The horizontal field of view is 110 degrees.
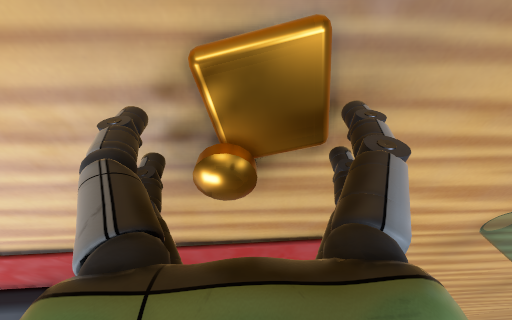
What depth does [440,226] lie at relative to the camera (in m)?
0.27

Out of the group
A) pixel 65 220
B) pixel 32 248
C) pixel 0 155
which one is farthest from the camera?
pixel 32 248

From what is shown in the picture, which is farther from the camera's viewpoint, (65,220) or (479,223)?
(479,223)

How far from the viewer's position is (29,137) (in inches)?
5.92

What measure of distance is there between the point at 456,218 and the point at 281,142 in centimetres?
30.2

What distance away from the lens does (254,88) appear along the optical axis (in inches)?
4.63

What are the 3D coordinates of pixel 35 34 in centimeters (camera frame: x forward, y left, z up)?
(11.0, 13.4, 7.6)

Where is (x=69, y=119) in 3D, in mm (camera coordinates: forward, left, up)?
(143, 147, 32)

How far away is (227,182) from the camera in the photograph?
13.7 centimetres

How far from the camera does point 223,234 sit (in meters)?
0.25

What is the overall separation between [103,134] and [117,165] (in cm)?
3.2

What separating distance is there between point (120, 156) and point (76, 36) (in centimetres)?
10.0

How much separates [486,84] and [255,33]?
7.31 inches

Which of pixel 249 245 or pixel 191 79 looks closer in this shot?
pixel 191 79

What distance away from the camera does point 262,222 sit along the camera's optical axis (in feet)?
0.79

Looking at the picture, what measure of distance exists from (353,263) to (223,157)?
10.6 centimetres

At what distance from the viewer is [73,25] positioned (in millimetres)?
108

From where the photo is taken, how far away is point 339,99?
0.470 ft

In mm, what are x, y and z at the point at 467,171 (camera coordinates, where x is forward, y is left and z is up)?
(199, -234, -13)

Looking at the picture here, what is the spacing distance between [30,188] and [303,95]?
0.28m

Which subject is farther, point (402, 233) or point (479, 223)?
point (479, 223)

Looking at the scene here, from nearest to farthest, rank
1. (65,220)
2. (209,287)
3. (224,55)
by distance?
(209,287)
(224,55)
(65,220)

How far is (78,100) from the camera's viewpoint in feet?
0.44
